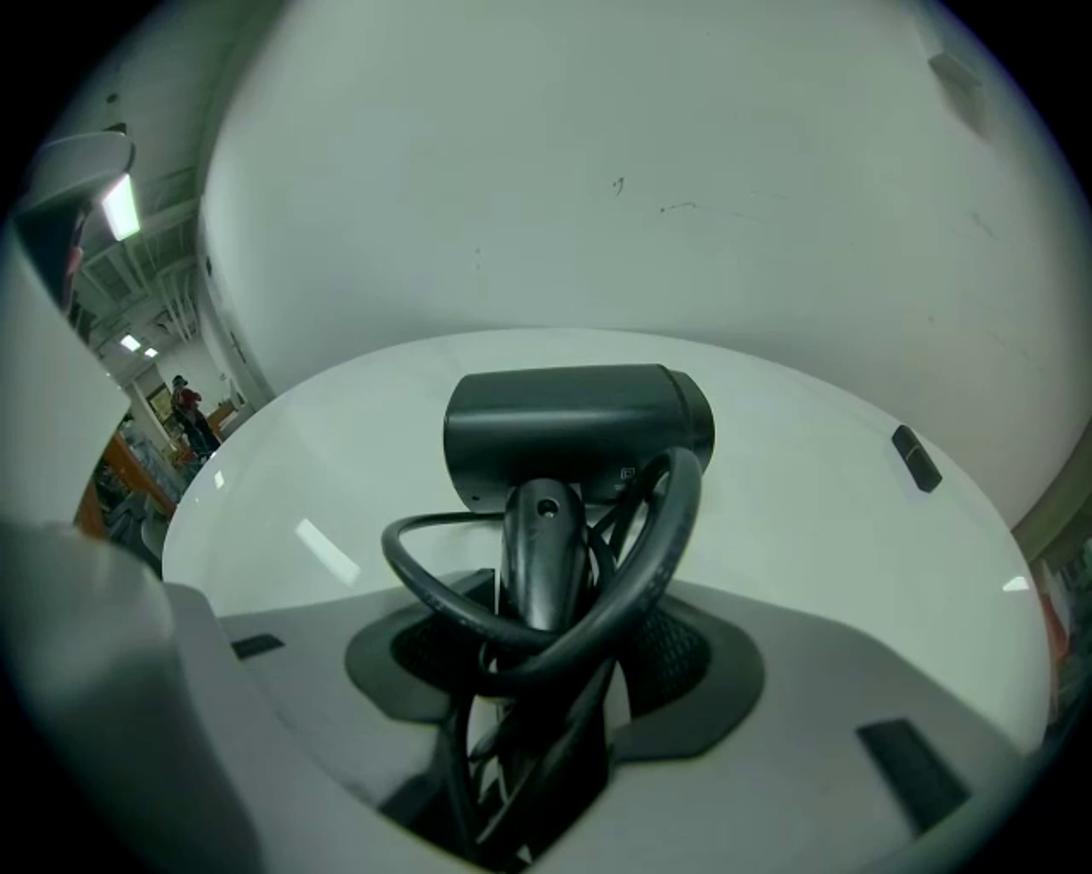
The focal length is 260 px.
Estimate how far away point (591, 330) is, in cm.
39.9
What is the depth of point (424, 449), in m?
0.246
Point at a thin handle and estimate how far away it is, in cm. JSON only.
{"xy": [543, 555], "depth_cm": 8.9}
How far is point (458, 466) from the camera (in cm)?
11.1
